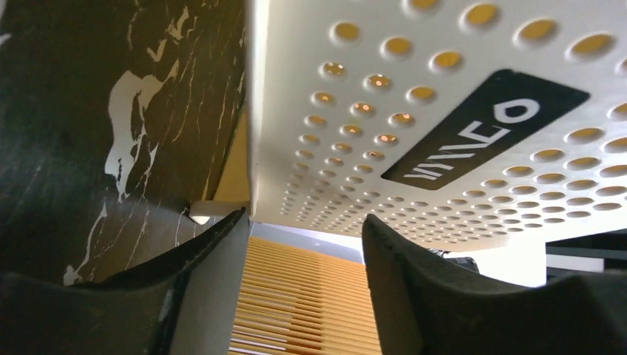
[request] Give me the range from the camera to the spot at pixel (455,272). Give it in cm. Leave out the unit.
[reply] 8.1
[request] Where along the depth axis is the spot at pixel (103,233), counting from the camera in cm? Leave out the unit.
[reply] 9.4
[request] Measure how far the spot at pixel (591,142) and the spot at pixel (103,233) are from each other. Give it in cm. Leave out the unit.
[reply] 13.3
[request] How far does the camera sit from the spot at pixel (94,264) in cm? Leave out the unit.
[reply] 9.2
